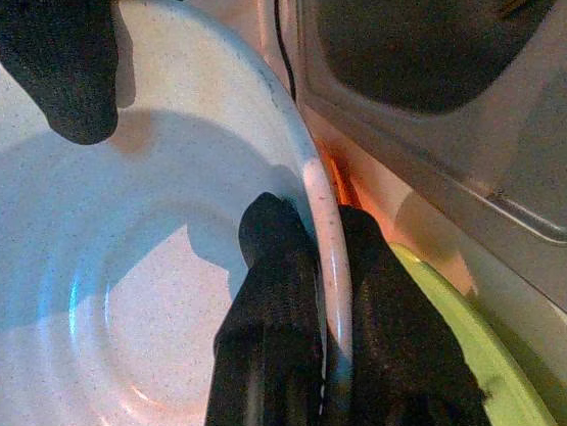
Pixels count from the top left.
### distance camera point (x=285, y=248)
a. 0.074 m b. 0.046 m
a. 0.074 m

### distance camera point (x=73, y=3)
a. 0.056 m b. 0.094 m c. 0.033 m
b. 0.094 m

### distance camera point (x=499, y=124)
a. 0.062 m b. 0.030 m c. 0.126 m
c. 0.126 m

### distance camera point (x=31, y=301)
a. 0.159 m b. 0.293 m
a. 0.159 m

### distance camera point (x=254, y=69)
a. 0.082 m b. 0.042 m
a. 0.082 m

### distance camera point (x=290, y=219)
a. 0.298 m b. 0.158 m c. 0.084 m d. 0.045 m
c. 0.084 m

